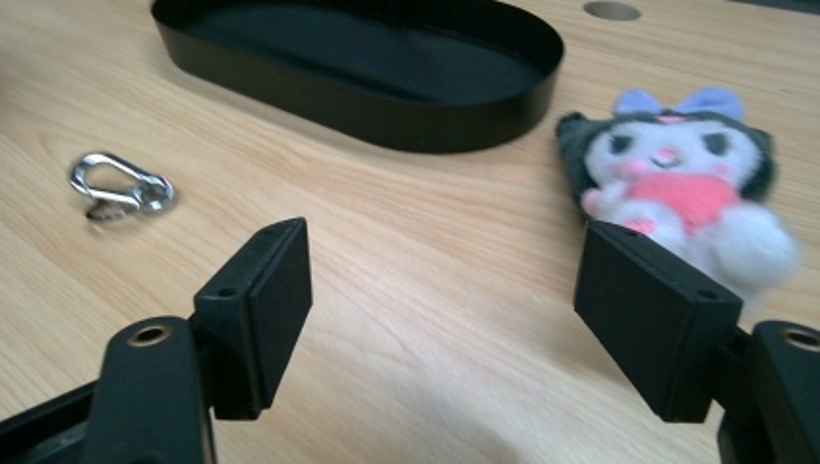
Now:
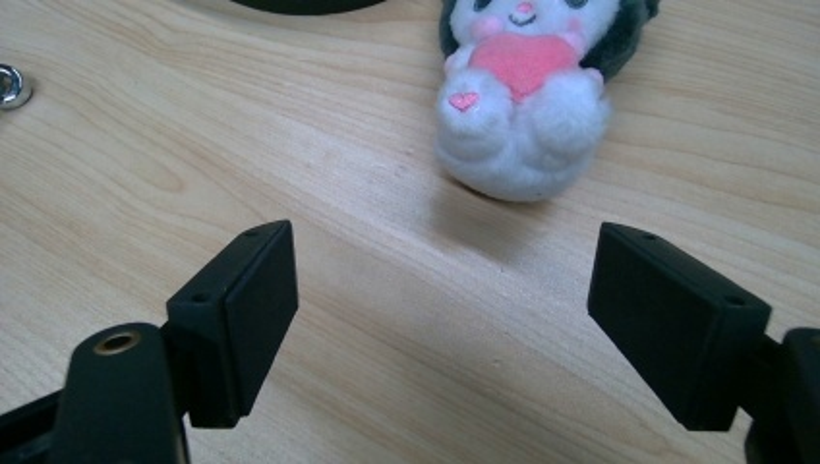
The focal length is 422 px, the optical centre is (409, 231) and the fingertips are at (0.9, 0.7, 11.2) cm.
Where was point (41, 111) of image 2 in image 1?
[180, 217]
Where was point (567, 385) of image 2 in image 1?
out of view
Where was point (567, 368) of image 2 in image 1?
out of view
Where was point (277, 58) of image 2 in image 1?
[401, 187]
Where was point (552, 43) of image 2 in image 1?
[714, 182]
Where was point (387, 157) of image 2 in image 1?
[518, 283]
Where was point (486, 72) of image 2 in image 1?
[655, 203]
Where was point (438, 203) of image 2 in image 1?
[566, 328]
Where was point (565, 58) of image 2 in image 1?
[731, 195]
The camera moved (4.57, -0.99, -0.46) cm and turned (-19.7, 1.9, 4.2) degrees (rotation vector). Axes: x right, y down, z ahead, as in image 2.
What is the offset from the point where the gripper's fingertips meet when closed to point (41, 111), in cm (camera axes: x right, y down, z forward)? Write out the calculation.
In image 1: (180, 217)
Lens distortion: small
With the camera's turn undone = (180, 217) rotated by (19.7, -1.9, -4.2) degrees = (139, 82)
Parallax in x = 139 - 41 = 98 px
Pixels from centre = 139 - 409 = -270 px
Depth = (focal length × move right - pixels from centre × move ahead) / parallax = (422 × 4.57 - (-270) × (-0.46)) / 98 = (1928.54 - 124.2) / 98 = 1804.34 / 98 = 18.4 cm
Right of the camera ≈ -16.2 cm
Down from the camera ≈ -5.3 cm
Offset = (right, down, depth) - fingertips = (-16.2, -5.3, 18.4) - (0.9, 0.7, 11.2) = (-17.1, -6.0, 7.2) cm
Between the fingers? no
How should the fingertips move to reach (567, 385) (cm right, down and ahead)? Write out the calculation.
In image 1: out of view, so can't triangulate
Depth by eye ≈ 13.4 cm
Right of the camera = (x - centre x) × depth / focal length = (567 - 409) × 13.4 / 422 = 5.0 cm
Down from the camera = (y - centre y) × depth / focal length = (385 - 231) × 13.4 / 422 = 4.9 cm
Offset = (right, down, depth) - fingertips = (5.0, 4.9, 13.4) - (0.9, 0.7, 11.2) = (4.1, 4.2, 2.2) cm
Between the fingers? no
